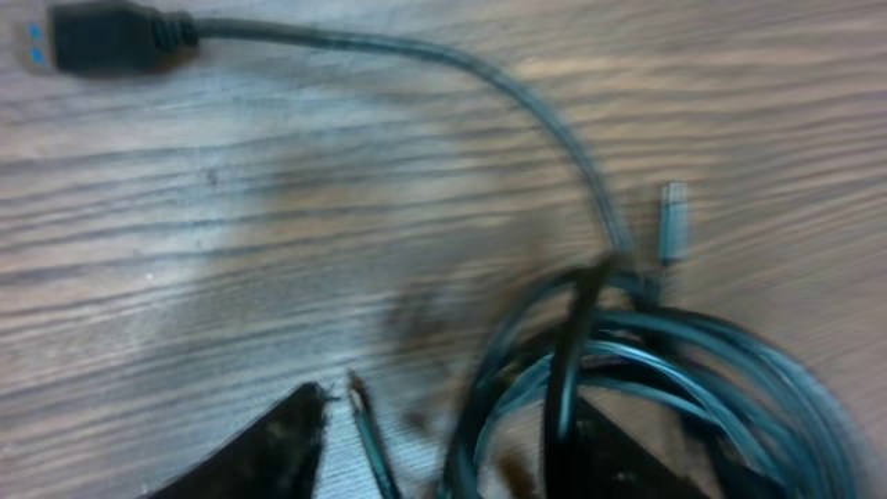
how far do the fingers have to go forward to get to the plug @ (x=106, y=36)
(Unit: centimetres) approximately 6.2 cm
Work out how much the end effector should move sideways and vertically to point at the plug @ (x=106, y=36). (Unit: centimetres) left: 9.0 cm, up: 7.1 cm
